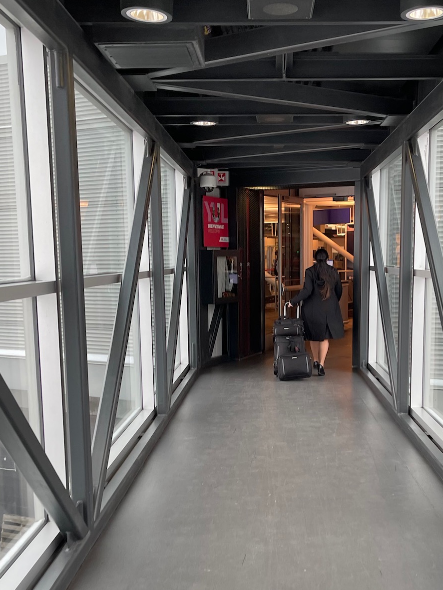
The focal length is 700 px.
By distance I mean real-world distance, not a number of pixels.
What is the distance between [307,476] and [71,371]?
206 centimetres

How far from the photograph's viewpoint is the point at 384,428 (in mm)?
6215

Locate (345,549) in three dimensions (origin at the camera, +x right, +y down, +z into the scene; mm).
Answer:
(659, 1356, 3588)

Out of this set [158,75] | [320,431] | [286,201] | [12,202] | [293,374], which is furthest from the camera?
[286,201]

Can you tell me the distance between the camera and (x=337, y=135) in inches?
296

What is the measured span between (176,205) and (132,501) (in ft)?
16.2

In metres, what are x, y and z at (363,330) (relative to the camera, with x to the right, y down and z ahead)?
(1.91, 0.48, 9.34)

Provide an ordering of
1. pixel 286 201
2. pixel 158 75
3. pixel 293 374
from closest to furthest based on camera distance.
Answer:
pixel 158 75 < pixel 293 374 < pixel 286 201

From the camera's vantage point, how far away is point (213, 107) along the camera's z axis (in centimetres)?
610

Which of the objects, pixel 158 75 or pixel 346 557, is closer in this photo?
pixel 346 557

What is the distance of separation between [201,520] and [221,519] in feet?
0.39

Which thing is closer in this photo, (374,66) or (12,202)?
(12,202)

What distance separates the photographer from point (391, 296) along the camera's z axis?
7.59 metres

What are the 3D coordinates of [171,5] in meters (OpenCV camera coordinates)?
(-0.25, -1.47, 3.79)

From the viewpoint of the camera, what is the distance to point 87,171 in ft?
15.4

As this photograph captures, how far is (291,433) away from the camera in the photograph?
614 centimetres

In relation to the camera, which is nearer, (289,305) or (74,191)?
(74,191)

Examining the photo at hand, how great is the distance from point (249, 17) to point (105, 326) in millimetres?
2293

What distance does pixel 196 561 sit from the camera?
3.50m

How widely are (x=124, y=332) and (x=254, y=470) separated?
1457 mm

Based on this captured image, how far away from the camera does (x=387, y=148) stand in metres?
7.16

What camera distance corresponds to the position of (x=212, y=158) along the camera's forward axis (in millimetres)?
8781

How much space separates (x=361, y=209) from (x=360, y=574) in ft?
21.7
